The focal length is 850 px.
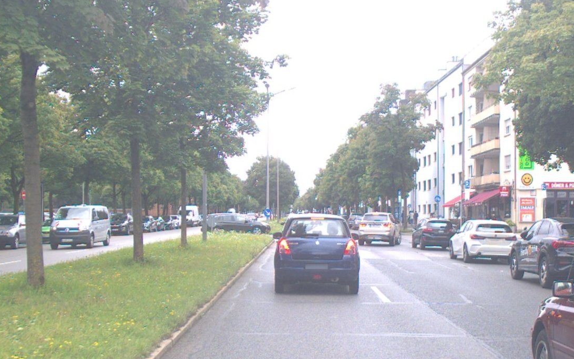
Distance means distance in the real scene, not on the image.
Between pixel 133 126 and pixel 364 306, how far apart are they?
6413 millimetres

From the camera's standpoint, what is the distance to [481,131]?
78840 millimetres

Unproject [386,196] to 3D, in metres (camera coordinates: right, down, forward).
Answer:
(9.14, 1.48, 77.48)

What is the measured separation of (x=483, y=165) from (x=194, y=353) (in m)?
67.6

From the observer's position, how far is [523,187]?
211 ft

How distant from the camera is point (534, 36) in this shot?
23.8 m

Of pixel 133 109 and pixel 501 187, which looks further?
pixel 501 187

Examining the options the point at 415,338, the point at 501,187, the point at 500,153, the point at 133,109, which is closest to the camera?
the point at 415,338

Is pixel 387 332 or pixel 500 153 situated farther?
pixel 500 153

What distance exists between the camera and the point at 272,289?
1748cm

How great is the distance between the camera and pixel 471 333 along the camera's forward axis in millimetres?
10867

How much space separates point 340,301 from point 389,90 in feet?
186

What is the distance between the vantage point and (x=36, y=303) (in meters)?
11.5

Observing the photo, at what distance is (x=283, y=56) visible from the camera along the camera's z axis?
19.5m

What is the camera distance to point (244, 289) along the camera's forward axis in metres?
17.4

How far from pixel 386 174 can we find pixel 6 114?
123ft

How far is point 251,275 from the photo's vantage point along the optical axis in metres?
21.2

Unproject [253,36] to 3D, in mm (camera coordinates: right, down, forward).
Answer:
(-751, -3107, 19596)

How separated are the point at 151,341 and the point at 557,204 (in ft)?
197

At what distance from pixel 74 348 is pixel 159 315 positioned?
2978 millimetres

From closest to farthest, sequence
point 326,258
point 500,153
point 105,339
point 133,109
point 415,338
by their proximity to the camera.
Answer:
point 105,339 → point 415,338 → point 326,258 → point 133,109 → point 500,153

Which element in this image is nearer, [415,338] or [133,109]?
[415,338]

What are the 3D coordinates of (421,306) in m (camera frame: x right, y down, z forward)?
(2.33, 2.08, 14.46)
